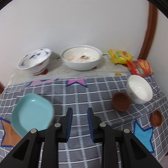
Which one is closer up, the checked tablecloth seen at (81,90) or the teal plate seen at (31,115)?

Between the checked tablecloth seen at (81,90) and the teal plate seen at (31,115), the lens is nearest to the teal plate.

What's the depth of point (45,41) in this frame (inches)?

In camera coordinates, point (45,41) has a depth of 14.3in.

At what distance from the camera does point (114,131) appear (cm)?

The depth of point (114,131) is 6.8cm.

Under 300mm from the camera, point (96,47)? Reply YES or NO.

NO

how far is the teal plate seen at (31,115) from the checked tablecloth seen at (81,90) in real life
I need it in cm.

The distance from the checked tablecloth seen at (81,90) to the teal plate seen at (31,115) is 19.7cm.

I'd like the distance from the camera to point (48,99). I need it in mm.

The camera is separated from point (48,99) by 260mm.

